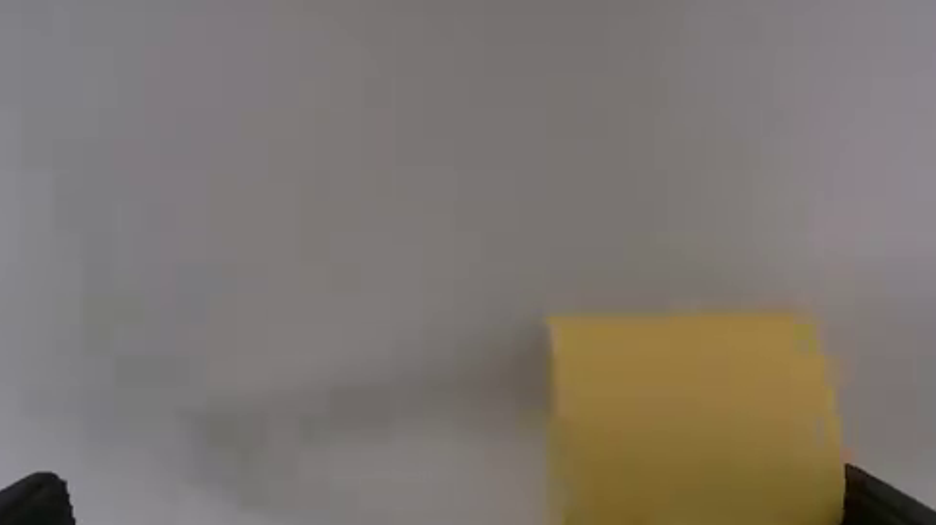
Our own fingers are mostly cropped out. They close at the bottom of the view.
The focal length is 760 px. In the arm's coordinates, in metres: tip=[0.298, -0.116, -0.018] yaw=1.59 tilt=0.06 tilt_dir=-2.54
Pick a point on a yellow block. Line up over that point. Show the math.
Yellow block: at (693, 464)
Going straight down, the gripper lands at: (446, 435)
Gap right in the picture: about 0.028 m
Gap up in the picture: about 0.013 m (as if seen from straight overhead; perspective puts the point's pixel below the landing spot)
Picture right, in the arm's axes = (cos(yaw), sin(yaw)) = (cos(1.59), sin(1.59)) = (-0.019, 1.000)
Picture up, in the arm's axes = (-sin(yaw), cos(yaw)) = (-1.000, -0.019)
Move = gap right * picture right + gap up * picture up = 0.028 * (-0.019, 1.000) + 0.013 * (-1.000, -0.019) = (-0.014, 0.028) m
Goal = tip + move = (0.298, -0.116) + (-0.014, 0.028) = (0.284, -0.088) m
Distance to move = sqrt((-0.014)^2 + 0.028^2) = 0.031 m
Lined up before the move (within 0.02 m)? 0.031 >= 0.02, so no
